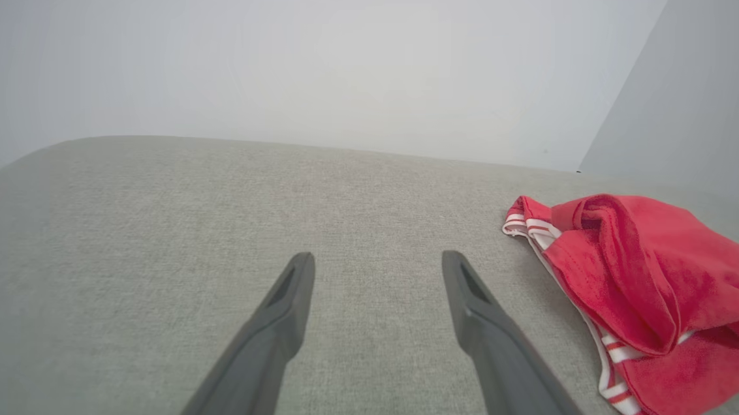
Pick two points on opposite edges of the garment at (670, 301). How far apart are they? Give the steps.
Real span ≈ 14.4 cm
Edge pixels: (606, 193), (728, 398)
Apparent span = √((728 − 606)² + (398 − 193)²) = 239 px
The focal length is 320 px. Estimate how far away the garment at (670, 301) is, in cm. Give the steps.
Depth = focal length × real span / apparent span = 320 × 14.4 / 239 = 19.3 cm
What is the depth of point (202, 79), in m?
0.521
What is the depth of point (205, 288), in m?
0.206
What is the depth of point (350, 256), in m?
0.241
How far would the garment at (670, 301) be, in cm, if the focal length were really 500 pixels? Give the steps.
Depth = focal length × real span / apparent span = 500 × 14.4 / 239 = 30.1 cm
